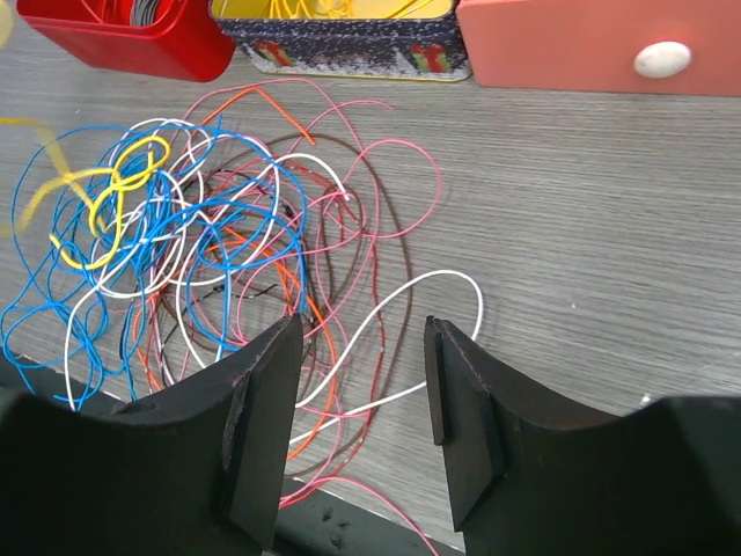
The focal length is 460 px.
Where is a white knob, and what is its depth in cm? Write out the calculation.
Position in the image: (660, 60)
Endpoints: (662, 42), (662, 78)
Size in the image = 78 - 42 = 36 px
Physical size ~ 1.6 cm
Depth = focal length * physical size / size in the image = 460 * 1.6 / 36 = 20.4 cm
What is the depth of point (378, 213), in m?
0.28
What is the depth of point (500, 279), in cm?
24.4
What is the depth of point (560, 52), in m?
0.22
